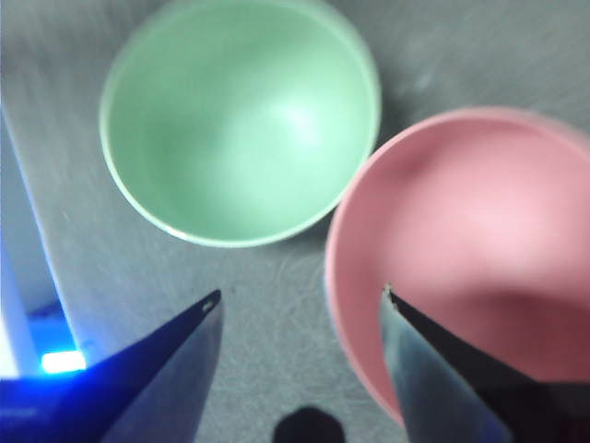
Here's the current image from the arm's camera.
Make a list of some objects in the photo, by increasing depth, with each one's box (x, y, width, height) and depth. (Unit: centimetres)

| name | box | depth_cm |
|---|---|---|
| pink bowl | [326, 108, 264, 315] | 24.8 |
| green bowl | [100, 0, 281, 246] | 29.7 |

